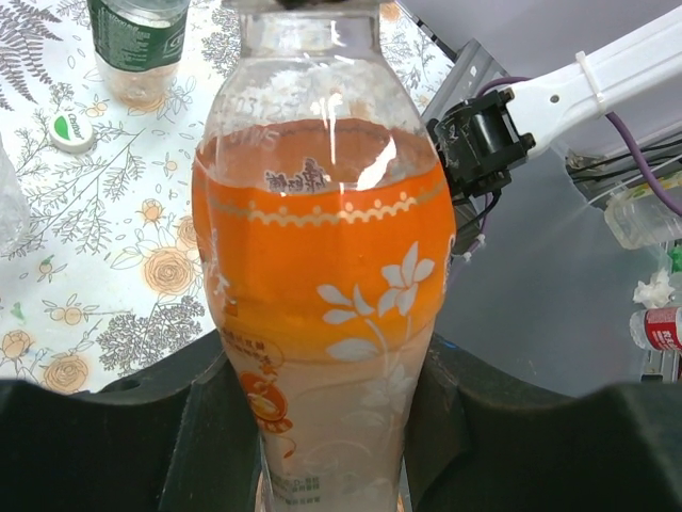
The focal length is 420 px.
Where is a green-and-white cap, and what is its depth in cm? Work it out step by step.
Pixel: (71, 133)
Edges: (71, 112), (71, 153)
Size in pixels = 153 - 112 = 41 px
True size ≈ 3.3 cm
Distance = focal length · true size / size in pixels = 420 · 3.3 / 41 = 33.8 cm
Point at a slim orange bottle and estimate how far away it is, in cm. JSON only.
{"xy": [325, 219], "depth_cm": 6.7}
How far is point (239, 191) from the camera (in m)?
0.071
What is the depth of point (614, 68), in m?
0.335
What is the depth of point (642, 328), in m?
0.616
